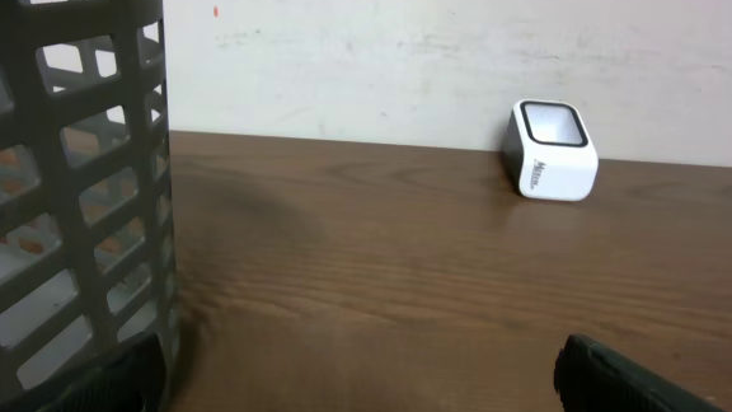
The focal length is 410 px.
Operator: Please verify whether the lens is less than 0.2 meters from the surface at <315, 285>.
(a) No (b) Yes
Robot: (a) No
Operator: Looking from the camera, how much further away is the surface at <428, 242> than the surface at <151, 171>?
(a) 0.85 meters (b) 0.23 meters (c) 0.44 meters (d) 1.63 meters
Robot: (b) 0.23 meters
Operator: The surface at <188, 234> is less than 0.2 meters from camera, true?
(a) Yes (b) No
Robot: (b) No
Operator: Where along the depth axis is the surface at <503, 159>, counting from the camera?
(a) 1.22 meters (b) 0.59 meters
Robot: (b) 0.59 meters
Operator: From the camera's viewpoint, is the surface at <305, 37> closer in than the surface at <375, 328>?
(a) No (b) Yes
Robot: (a) No
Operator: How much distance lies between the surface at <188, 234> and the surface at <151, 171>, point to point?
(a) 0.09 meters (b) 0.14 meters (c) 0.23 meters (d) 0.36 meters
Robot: (c) 0.23 meters
